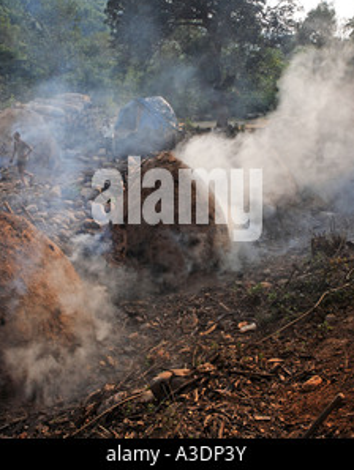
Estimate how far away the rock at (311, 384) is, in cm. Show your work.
Edges: (303, 391), (321, 376)
True size ≈ 16.0 cm
Size in pixels = √((321 − 303)² + (391 − 376)²) = 23 px
Focal length ≈ 380 px
Depth = focal length × true size ÷ size in pixels = 380 × 16.0 ÷ 23 = 264.3 cm
